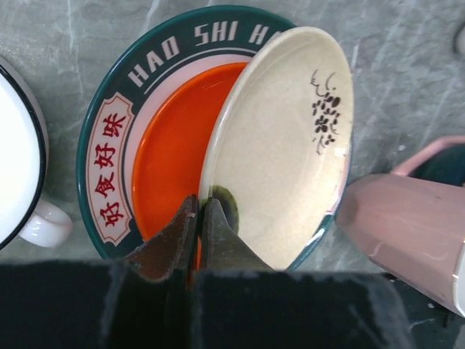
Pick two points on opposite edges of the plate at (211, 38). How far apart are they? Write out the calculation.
Physical size ~ 15.0 cm
Opposite edges: (84, 222), (230, 5)
Apparent size = sqrt((230 - 84)**2 + (222 - 5)**2) = 262 px
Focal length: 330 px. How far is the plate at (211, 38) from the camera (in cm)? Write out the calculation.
Depth = focal length * physical size / apparent size = 330 * 15.0 / 262 = 18.9 cm
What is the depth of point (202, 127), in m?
0.213
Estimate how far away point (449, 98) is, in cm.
34.0
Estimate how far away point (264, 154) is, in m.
0.197
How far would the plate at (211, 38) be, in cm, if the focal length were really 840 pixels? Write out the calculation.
Depth = focal length * physical size / apparent size = 840 * 15.0 / 262 = 48.1 cm
